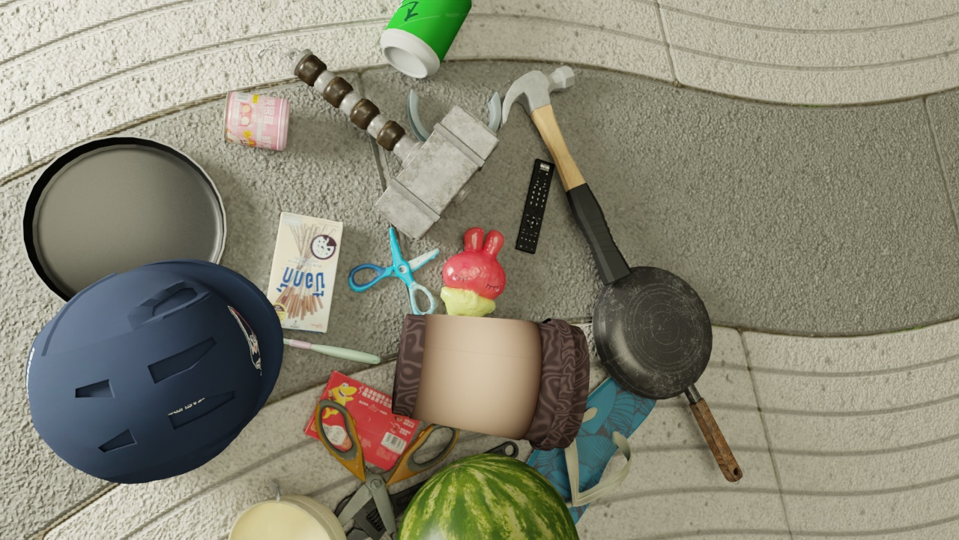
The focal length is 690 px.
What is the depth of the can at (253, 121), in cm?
88.2
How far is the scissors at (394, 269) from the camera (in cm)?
94.3
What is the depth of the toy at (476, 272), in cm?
95.6
